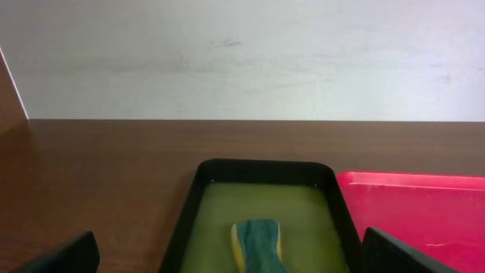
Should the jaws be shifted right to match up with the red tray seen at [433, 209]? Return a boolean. true
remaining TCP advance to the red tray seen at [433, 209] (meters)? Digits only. 0.208
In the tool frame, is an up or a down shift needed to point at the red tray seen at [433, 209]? down
